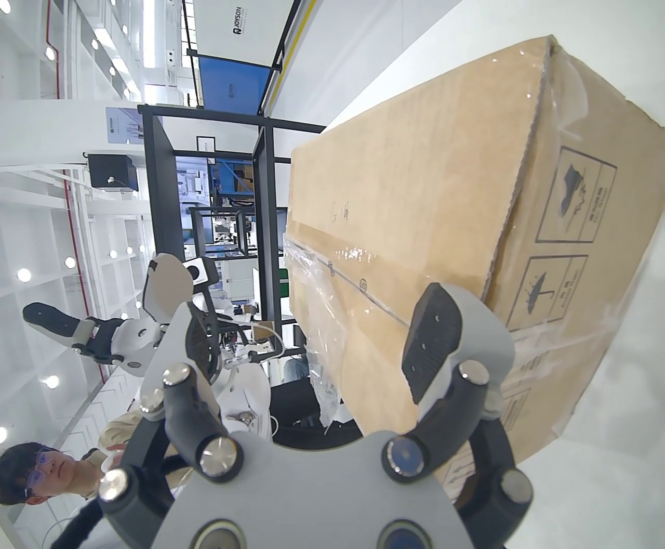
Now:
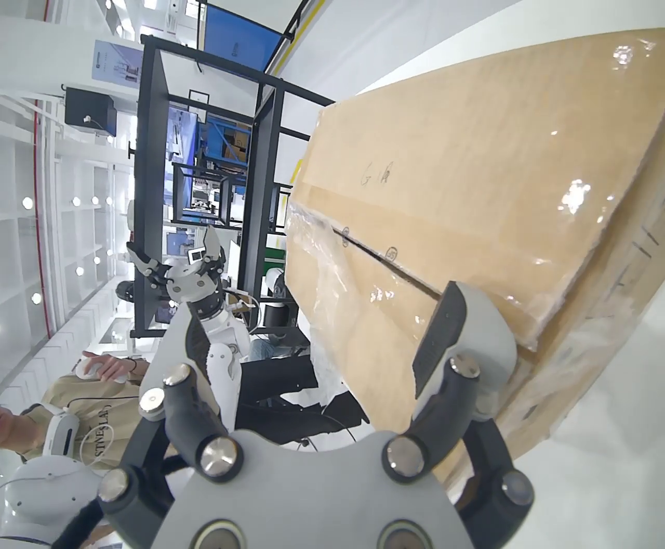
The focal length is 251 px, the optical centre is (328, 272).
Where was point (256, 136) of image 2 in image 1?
[257, 171]
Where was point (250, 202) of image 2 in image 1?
[261, 231]
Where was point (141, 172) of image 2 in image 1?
[157, 222]
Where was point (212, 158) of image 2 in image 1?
[226, 194]
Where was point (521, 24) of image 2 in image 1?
[462, 23]
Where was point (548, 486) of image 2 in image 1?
[566, 486]
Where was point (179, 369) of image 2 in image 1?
on the gripper
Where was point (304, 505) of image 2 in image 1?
on the gripper
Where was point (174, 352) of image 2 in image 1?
on the gripper
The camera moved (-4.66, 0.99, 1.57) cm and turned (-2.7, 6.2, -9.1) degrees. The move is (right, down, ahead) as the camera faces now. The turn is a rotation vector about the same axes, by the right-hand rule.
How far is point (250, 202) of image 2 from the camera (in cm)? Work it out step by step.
Match in image 1: (261, 231)
Lens distortion: small
Corrected for the turn = (261, 231) rotated by (2.7, -6.2, 9.1) degrees = (239, 204)
Disparity in x = 239 - 250 = -11 px
Pixels from centre = 239 - 328 = -89 px
Depth = (focal length × move right - pixels from centre × move ahead) / disparity = (251 × (-4.66) - (-89) × 1.57) / (-11) = (-1169.66 - (-139.73)) / (-11) = -1029.93 / (-11) = 93.6 cm
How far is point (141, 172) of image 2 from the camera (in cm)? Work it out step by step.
Match in image 1: (157, 222)
Lens distortion: too large to triangulate
Depth ≈ 63.6 cm
